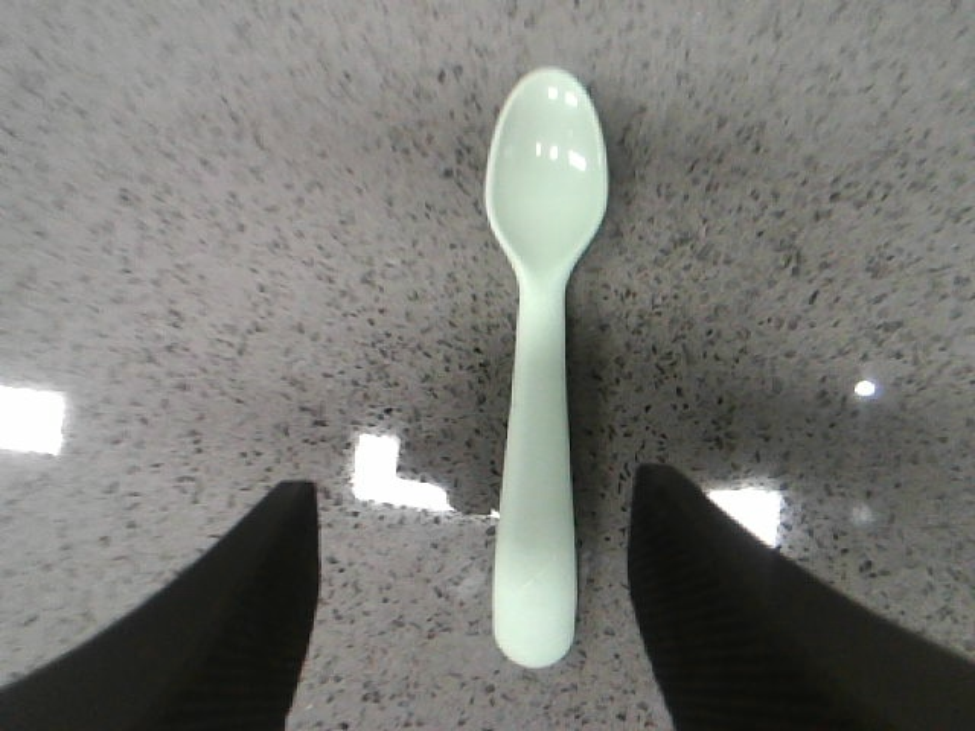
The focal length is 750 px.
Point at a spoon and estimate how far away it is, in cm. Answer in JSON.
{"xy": [546, 186], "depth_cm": 19.7}
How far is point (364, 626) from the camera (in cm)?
20.5
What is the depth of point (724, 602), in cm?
8.4
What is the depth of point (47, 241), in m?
0.22
